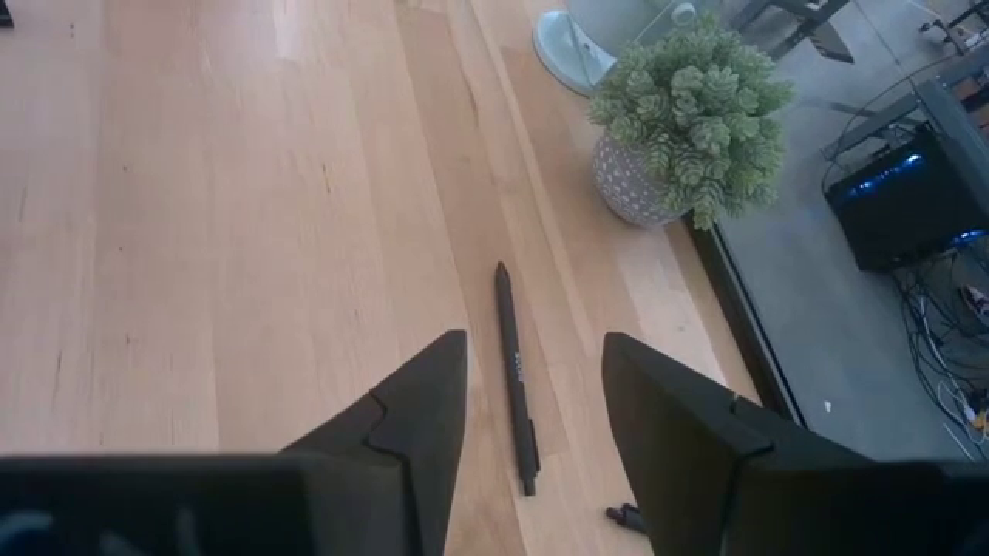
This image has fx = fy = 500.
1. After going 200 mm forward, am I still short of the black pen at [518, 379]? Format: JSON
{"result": false}
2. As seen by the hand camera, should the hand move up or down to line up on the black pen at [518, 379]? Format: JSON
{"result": "down"}
